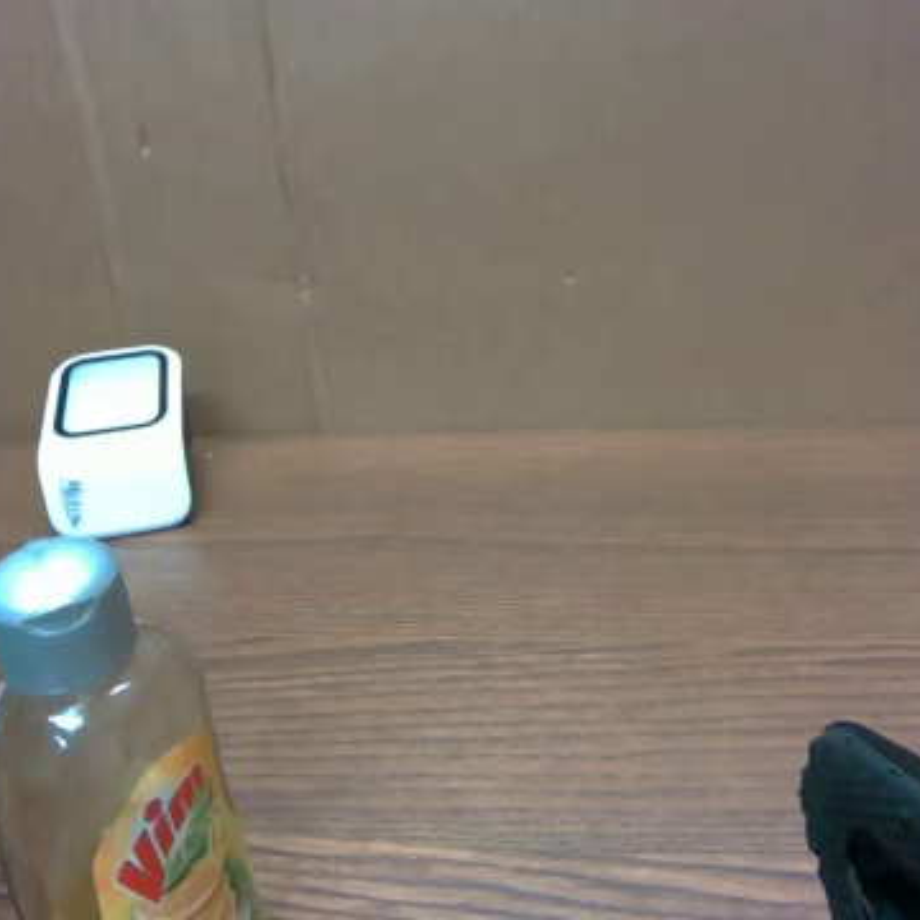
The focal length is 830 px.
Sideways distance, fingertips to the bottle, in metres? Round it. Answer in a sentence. Taken left-right from the claw, the bottle is located 0.07 metres to the left.
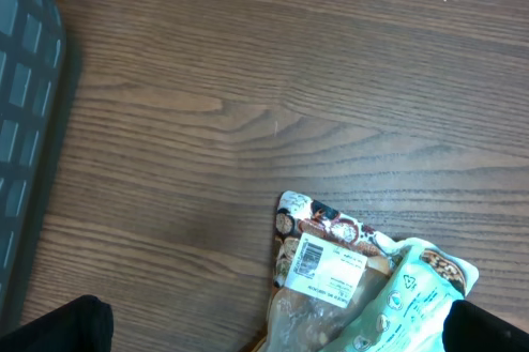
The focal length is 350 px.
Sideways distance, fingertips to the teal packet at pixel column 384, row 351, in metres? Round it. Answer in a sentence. Taken left-right from the claw, the teal packet at pixel column 384, row 351 is located 0.07 metres to the right.
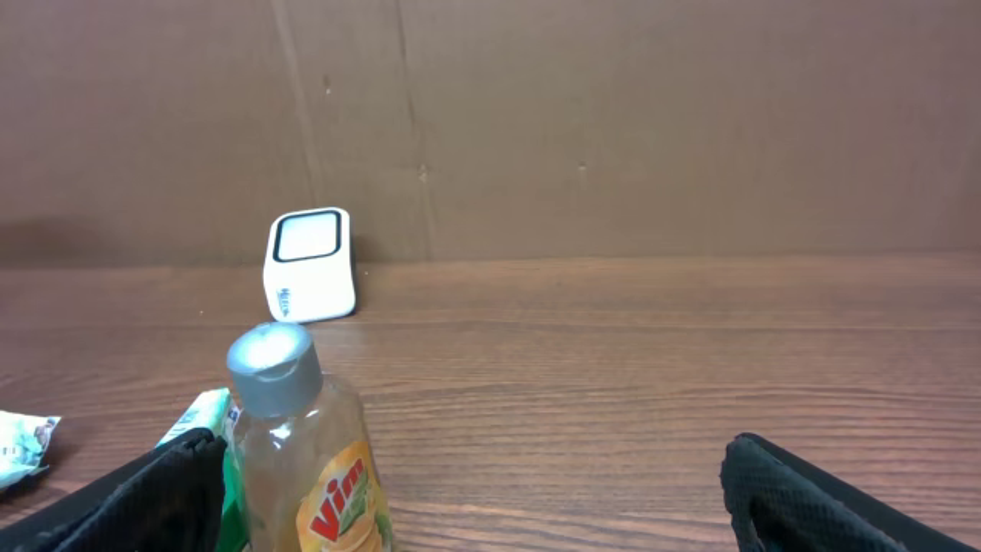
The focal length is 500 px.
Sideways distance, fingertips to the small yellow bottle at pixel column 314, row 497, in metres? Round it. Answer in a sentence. Taken left-right from the claw, the small yellow bottle is located 0.07 metres to the left.
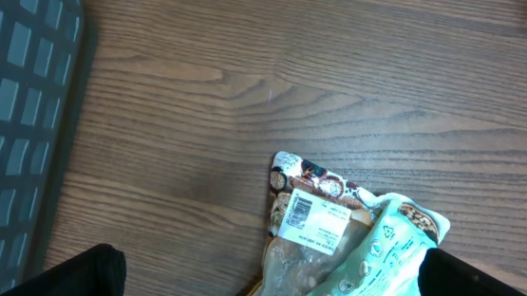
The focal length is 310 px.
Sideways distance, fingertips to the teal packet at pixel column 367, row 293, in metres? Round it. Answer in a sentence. Taken left-right from the claw, the teal packet at pixel column 367, row 293 is located 0.07 metres to the right.
